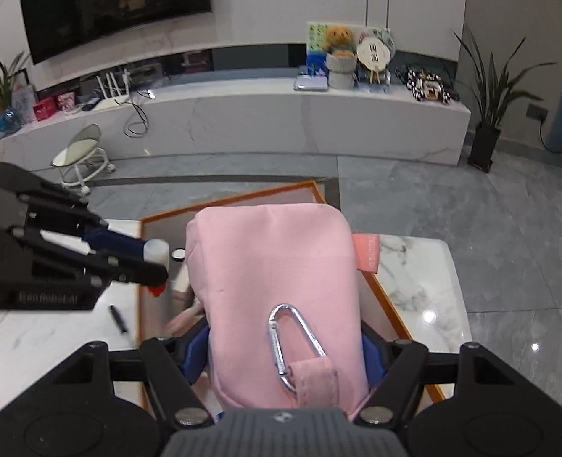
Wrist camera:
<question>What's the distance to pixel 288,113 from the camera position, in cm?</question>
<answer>133.2 cm.</answer>
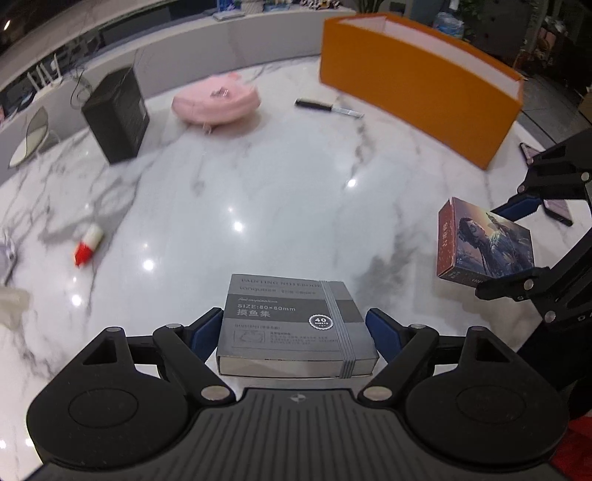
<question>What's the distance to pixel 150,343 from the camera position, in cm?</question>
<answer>8.6 cm.</answer>
